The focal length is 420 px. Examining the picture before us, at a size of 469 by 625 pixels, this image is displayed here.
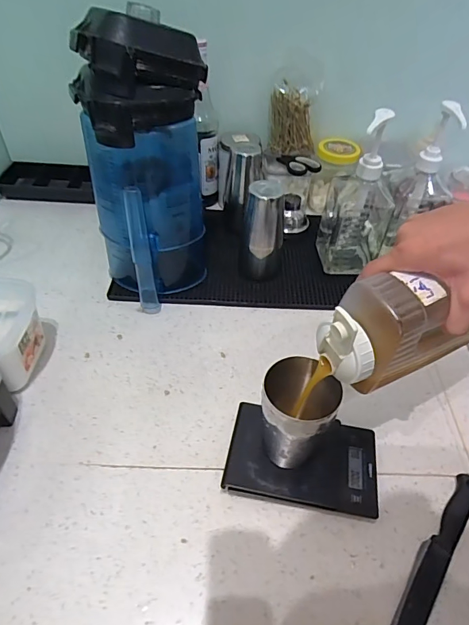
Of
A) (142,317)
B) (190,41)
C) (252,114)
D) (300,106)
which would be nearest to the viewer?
(190,41)

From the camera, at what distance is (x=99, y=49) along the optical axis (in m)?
0.485

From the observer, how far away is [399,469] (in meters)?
0.531

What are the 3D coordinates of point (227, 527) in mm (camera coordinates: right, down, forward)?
(-7, 254, 479)

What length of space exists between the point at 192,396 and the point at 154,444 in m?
0.088

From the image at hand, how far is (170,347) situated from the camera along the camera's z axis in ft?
2.173

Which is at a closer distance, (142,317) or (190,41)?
(190,41)

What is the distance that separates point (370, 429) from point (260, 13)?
0.752 m

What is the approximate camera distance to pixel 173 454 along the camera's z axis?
539 millimetres

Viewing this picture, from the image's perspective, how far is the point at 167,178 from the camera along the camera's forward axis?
0.616 m

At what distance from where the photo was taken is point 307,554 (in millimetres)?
460

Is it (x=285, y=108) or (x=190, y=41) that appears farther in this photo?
(x=285, y=108)

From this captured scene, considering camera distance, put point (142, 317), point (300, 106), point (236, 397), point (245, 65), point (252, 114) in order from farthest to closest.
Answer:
point (252, 114) > point (245, 65) > point (300, 106) > point (142, 317) > point (236, 397)

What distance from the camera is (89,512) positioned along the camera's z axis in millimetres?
485

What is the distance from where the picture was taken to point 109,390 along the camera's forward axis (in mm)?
601

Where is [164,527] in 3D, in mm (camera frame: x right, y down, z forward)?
(-81, 250, 475)

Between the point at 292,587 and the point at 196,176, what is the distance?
553 millimetres

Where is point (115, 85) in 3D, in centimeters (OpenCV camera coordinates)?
(-13.7, -26.2, 50.0)

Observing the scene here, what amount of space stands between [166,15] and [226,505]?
809 millimetres

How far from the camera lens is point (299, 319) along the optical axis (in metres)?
0.714

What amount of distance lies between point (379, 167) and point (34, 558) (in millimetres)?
711

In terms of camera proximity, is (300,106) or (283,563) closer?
(283,563)

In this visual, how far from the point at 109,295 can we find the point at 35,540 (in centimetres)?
38.7
